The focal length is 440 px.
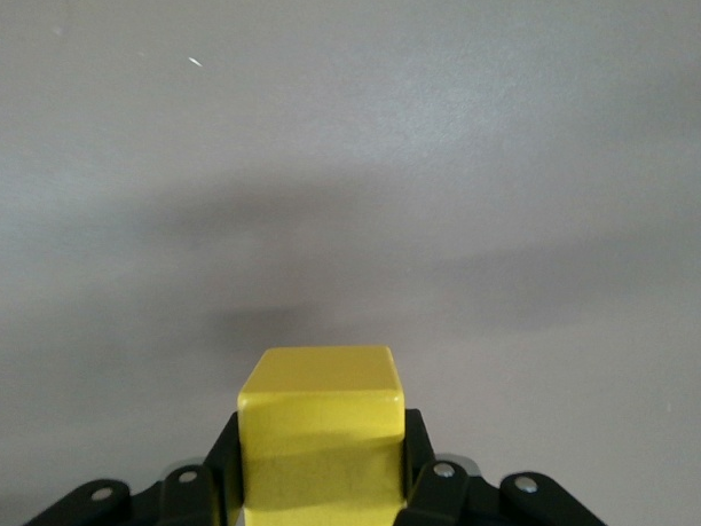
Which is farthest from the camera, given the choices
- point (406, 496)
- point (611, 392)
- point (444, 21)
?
point (611, 392)

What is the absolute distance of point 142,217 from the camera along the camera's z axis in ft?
0.893

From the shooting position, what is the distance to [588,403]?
0.299m

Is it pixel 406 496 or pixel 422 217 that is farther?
pixel 422 217

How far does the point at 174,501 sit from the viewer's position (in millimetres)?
103

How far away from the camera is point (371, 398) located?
0.128m

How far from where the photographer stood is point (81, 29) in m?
0.250

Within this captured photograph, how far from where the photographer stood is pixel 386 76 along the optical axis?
0.254 m

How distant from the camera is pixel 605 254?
0.908 feet

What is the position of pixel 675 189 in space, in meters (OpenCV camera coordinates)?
(0.199, -0.045, 0.268)

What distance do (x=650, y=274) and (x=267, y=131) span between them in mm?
256

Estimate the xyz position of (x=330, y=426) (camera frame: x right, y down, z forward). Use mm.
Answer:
(-6, 48, 128)

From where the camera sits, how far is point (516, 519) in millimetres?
98

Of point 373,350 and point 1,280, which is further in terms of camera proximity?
point 1,280

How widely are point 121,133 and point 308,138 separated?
110 mm

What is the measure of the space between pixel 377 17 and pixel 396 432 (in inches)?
8.71

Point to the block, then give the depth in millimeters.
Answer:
(319,436), 129 millimeters

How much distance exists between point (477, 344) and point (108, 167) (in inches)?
10.02
